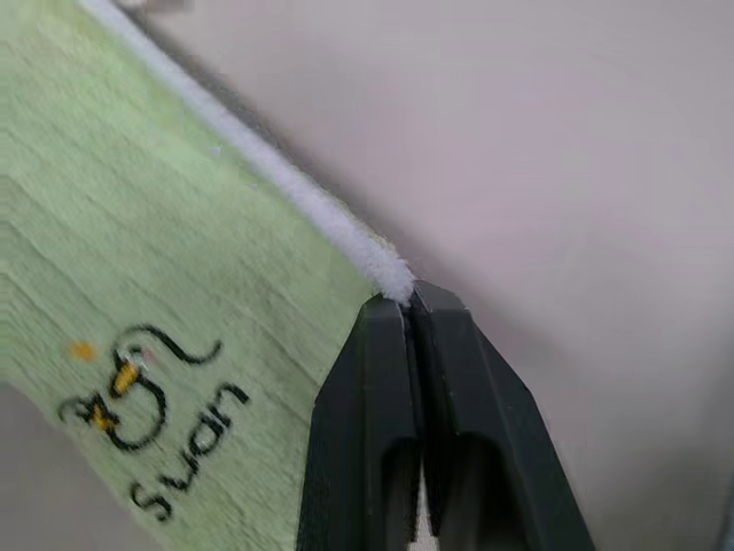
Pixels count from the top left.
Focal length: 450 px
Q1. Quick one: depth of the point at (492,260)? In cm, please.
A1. 12.9

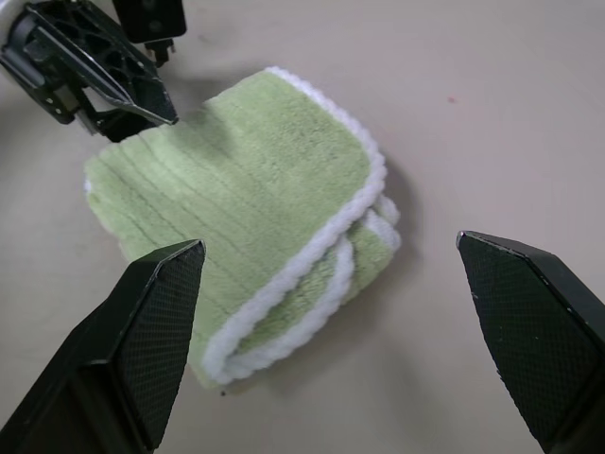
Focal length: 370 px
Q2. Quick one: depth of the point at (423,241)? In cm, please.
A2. 19.2

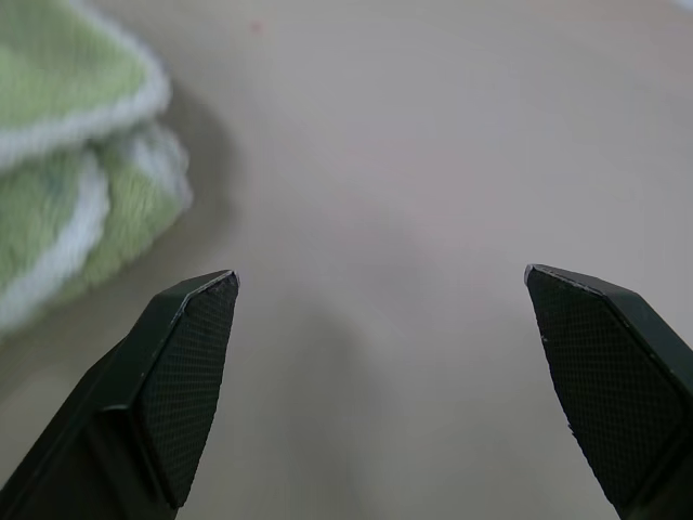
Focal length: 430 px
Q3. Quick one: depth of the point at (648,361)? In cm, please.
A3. 6.3

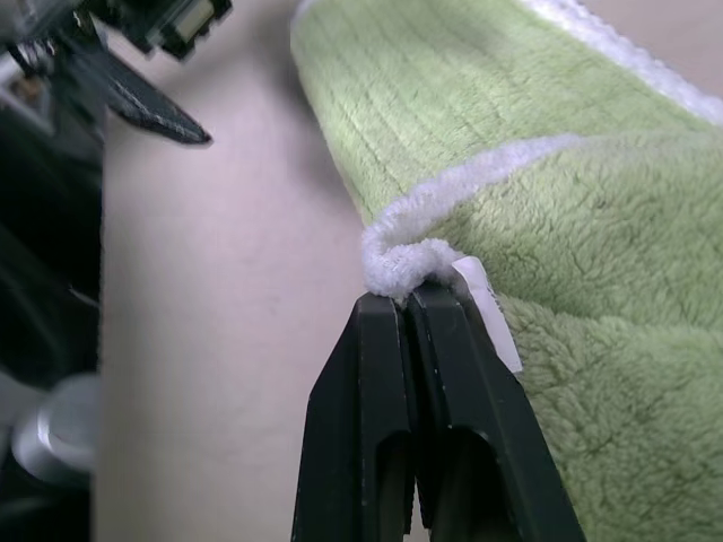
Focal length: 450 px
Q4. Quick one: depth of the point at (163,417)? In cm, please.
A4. 16.8

